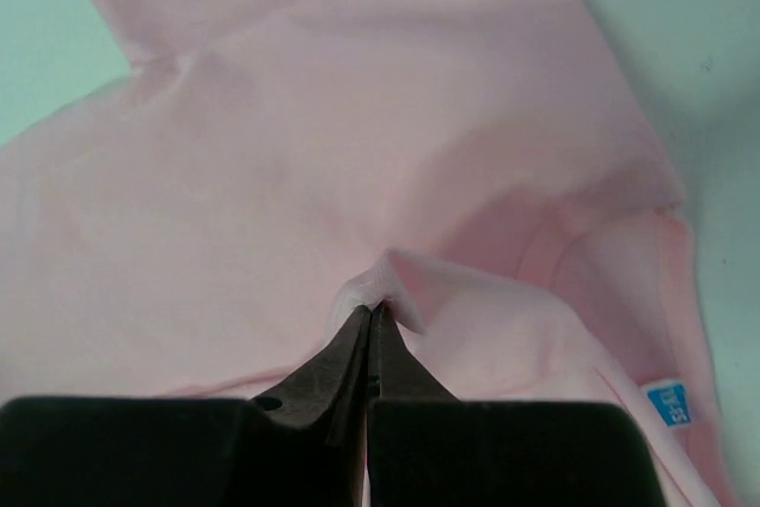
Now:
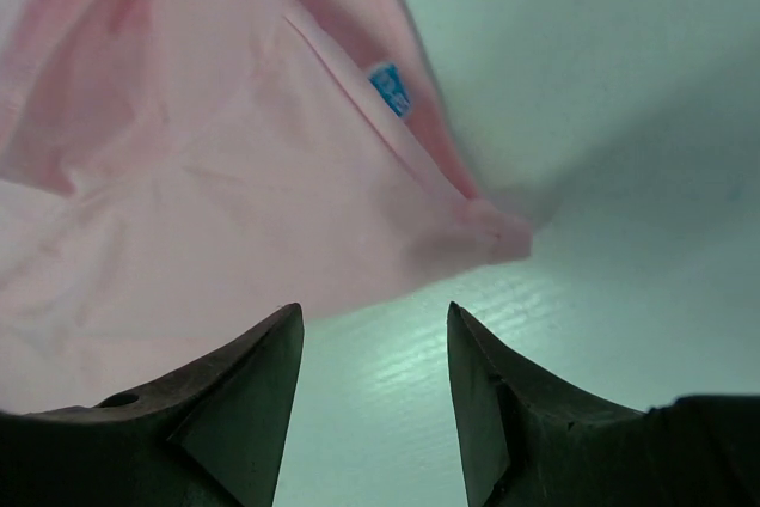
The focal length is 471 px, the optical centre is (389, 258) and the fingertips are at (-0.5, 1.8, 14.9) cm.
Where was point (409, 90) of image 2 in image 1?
[692, 408]
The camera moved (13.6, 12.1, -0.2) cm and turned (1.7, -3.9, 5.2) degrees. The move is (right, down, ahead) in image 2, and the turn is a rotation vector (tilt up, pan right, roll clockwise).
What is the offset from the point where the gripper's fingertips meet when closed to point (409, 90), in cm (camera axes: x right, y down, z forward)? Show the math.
Match in image 1: (692, 408)
Lens distortion: small
With the camera's turn undone = (692, 408) rotated by (-1.7, 3.9, -5.2) degrees = (757, 400)
Disparity in x = 757 − 409 = 348 px
Pixels from centre = 757 − 389 = 368 px
Depth = (focal length × move right − pixels from centre × move ahead) ÷ disparity = (471 × 13.6 − 368 × (-0.2)) ÷ 348 = (6405.6 − (-73.6)) ÷ 348 = 6479.2 ÷ 348 = 18.6 cm
Right of the camera = (x − centre x) × depth ÷ focal length = (409 − 389) × 18.6 ÷ 471 = 0.8 cm
Down from the camera = (y − centre y) × depth ÷ focal length = (90 − 258) × 18.6 ÷ 471 = -6.6 cm
Offset = (right, down, depth) − fingertips = (0.8, -6.6, 18.6) − (-0.5, 1.8, 14.9) = (1.3, -8.4, 3.7) cm
Between the fingers? no
